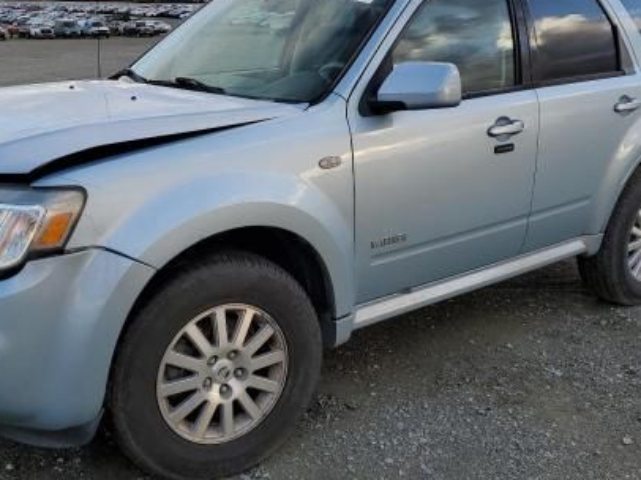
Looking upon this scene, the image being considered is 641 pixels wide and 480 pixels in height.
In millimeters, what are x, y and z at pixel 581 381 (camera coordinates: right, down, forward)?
(1204, 650, 3972)

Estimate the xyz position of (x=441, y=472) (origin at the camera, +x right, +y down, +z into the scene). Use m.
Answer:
(0.44, 0.86, 3.16)

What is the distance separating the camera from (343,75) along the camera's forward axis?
330cm

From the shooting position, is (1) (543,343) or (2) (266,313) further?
(1) (543,343)

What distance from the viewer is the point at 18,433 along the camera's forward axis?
2.64 m

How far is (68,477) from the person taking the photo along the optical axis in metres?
3.03

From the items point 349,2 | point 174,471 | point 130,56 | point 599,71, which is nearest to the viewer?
point 174,471

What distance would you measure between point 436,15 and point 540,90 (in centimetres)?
72

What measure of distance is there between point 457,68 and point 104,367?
188 centimetres

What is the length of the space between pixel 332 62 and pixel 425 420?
153 centimetres

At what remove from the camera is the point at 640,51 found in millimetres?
4652

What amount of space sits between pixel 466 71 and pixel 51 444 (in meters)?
2.31

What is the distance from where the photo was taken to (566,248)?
4380 mm

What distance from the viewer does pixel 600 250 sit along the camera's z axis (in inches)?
183

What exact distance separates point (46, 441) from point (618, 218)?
3260 mm

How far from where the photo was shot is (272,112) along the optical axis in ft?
10.1

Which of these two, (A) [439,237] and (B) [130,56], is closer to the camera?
(A) [439,237]

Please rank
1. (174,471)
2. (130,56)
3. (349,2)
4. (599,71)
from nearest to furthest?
(174,471) → (349,2) → (599,71) → (130,56)

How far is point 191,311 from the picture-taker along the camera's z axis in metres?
2.77

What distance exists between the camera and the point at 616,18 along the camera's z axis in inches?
179

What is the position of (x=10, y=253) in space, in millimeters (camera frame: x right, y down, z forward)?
(-918, 40, 2424)

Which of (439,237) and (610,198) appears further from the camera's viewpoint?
(610,198)

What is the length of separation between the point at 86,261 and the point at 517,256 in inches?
91.4
